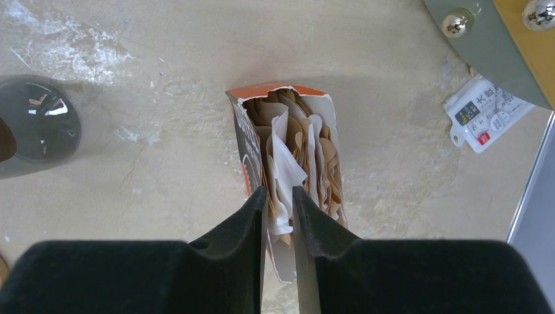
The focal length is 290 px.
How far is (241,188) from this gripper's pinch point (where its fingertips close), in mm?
179

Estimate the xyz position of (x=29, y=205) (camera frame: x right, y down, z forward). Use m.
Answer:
(-0.270, 0.047, 0.299)

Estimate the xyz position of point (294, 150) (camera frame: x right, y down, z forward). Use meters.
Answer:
(0.007, -0.007, 0.174)

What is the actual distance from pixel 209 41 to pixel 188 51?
0.88 inches

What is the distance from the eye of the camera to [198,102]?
0.942 feet

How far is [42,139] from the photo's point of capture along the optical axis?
27.5 cm

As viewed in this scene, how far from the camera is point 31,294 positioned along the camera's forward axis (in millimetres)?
30

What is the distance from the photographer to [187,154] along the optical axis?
0.994ft

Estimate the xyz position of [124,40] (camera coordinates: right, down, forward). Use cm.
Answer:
(-14.7, -11.2, 26.2)

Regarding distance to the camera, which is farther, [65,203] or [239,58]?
[65,203]

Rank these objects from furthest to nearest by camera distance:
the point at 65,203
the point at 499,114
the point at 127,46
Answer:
the point at 499,114, the point at 65,203, the point at 127,46

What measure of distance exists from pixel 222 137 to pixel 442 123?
251 millimetres

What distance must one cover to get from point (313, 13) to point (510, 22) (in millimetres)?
158

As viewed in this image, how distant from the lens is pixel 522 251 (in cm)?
41.2

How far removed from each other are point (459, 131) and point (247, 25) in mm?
267

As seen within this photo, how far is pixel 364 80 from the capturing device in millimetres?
301

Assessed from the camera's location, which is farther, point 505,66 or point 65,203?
point 65,203

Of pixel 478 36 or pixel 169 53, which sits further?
pixel 169 53

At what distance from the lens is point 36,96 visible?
0.861ft

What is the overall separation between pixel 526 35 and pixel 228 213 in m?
0.308

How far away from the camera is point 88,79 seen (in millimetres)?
268

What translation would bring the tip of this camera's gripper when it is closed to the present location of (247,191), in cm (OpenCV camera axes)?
(-3.7, 1.8, 16.5)

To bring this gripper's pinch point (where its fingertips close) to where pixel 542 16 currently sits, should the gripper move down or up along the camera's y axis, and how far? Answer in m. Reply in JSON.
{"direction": "up", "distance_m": 0.100}

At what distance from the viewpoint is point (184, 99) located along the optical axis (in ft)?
0.935

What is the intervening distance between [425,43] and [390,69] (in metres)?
0.045

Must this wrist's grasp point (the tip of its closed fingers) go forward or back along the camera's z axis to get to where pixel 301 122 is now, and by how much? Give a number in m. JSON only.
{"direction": "forward", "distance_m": 0.028}

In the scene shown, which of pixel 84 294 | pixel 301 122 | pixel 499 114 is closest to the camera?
pixel 84 294
